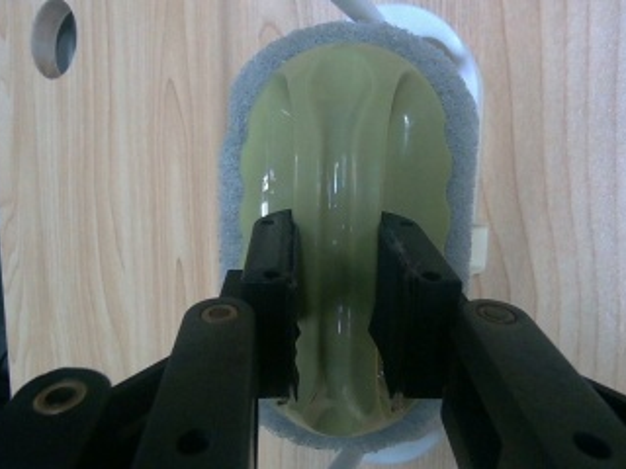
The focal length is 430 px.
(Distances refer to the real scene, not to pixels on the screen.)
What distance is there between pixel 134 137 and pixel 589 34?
21.9cm

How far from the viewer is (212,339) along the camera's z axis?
2.63 inches

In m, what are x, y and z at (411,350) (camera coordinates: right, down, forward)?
(0.018, 0.022, 0.080)

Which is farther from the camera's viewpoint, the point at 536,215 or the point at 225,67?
the point at 225,67

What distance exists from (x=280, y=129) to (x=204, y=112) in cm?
12.4

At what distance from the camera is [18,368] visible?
1.054 ft

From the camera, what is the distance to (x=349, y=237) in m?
0.098

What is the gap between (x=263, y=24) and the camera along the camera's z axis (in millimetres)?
197

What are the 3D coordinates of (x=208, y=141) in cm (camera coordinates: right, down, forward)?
(-5.4, -4.8, 21.8)

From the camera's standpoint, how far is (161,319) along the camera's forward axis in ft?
0.802

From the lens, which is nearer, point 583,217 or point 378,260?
point 378,260

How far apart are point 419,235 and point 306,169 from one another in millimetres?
30

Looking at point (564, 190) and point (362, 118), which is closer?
point (362, 118)

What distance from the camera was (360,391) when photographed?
9.8 cm

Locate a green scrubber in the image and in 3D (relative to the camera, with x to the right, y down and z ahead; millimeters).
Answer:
[349,137], at (8, -22, 99)

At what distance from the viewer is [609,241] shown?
0.146 m

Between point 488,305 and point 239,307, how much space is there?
4.4 centimetres

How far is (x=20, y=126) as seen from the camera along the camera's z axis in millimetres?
293
